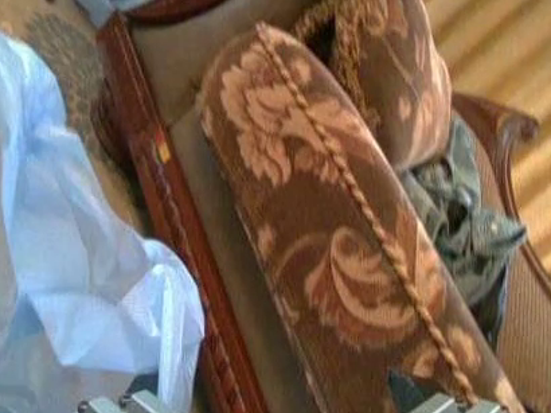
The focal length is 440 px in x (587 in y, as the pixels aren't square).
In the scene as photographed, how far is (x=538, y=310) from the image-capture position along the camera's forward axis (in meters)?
1.275

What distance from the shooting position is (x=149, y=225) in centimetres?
90.3

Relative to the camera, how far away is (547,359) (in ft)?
4.006

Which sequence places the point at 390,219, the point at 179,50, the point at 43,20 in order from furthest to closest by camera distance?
1. the point at 43,20
2. the point at 179,50
3. the point at 390,219

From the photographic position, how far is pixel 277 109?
68.0 cm

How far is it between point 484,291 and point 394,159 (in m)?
0.363

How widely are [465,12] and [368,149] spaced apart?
6.504ft

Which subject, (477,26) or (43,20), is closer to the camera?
(43,20)

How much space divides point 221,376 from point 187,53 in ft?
1.574

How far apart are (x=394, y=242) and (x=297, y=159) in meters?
0.165

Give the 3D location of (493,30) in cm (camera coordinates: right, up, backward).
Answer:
(108.2, 65.2, -225.0)

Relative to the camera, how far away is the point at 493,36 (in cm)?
224.6

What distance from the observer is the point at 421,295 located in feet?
1.838

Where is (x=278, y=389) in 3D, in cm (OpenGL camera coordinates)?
(0.5, -21.0, -66.1)

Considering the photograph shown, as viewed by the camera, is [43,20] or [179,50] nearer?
[179,50]

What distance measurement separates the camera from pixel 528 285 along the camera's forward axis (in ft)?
4.274

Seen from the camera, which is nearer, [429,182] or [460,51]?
[429,182]

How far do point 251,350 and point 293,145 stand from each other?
9.90 inches

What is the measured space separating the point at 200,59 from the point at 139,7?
0.207m

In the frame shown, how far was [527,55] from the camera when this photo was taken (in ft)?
7.088

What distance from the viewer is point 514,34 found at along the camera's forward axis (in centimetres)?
220.3

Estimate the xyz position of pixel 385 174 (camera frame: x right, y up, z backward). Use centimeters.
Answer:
(15.9, 3.4, -64.9)

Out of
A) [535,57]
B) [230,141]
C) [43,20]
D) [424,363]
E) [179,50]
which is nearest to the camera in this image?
[424,363]
